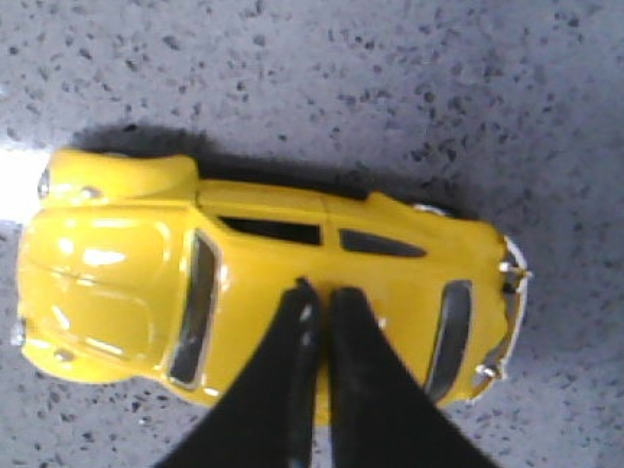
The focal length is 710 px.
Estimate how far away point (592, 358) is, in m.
0.18
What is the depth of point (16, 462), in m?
0.16
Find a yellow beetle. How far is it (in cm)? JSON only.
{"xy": [158, 269], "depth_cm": 13.2}
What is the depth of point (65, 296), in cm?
13.4
